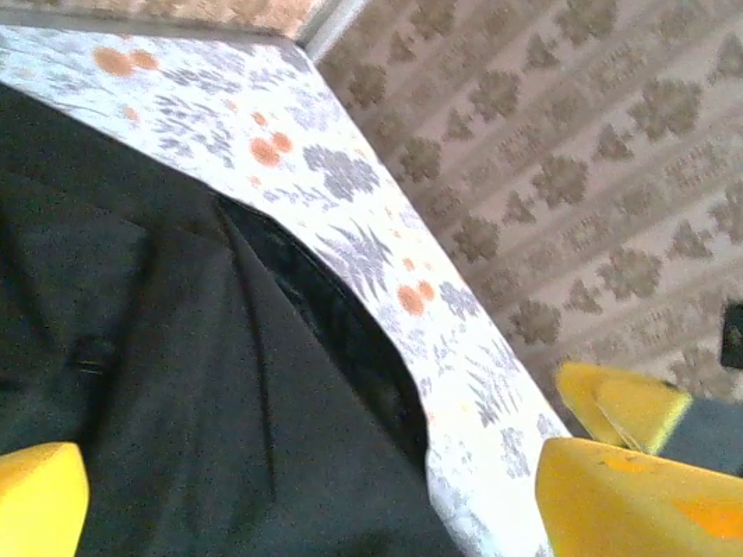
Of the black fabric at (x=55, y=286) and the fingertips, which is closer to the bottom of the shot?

the fingertips

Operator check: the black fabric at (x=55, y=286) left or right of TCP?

left

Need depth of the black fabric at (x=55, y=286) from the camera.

about 25.6 cm

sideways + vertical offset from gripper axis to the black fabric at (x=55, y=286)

11.8 cm to the left; 4.9 cm down

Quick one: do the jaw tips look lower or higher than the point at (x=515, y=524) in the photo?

higher

